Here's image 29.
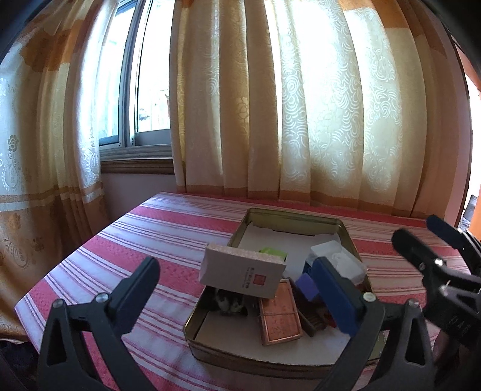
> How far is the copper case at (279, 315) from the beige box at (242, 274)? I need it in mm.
65 millimetres.
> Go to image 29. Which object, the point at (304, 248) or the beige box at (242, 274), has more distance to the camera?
The point at (304, 248).
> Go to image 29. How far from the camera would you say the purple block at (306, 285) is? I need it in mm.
195 millimetres.
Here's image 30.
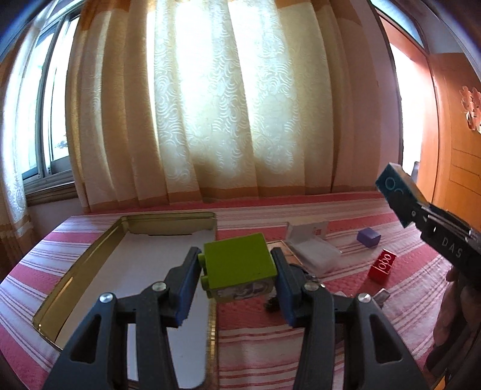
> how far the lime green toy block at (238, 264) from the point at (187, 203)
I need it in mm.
435 millimetres.
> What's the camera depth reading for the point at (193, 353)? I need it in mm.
127 millimetres.
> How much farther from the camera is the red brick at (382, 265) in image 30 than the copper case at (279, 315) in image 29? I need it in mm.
31 millimetres.
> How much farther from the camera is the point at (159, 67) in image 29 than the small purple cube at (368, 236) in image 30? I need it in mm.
326 millimetres.
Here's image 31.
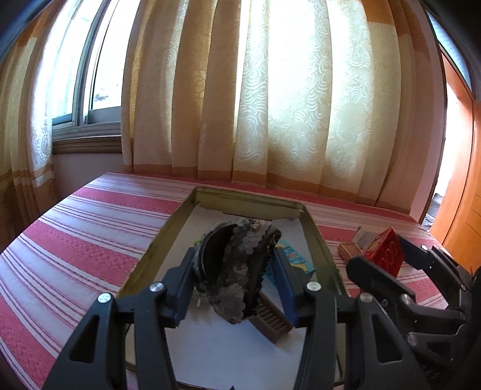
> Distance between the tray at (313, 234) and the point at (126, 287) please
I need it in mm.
243 millimetres.
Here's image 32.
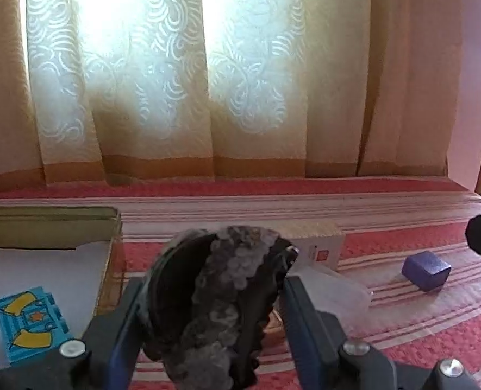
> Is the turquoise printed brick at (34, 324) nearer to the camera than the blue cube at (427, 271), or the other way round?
The turquoise printed brick.
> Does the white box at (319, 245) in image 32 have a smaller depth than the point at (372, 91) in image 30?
Yep.
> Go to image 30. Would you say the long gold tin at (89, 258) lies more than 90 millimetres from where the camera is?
Yep.
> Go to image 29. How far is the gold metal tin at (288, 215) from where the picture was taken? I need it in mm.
359 millimetres.
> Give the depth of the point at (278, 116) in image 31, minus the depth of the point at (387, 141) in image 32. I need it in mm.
-117 millimetres.
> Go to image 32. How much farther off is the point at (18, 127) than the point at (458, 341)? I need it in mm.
171 millimetres.
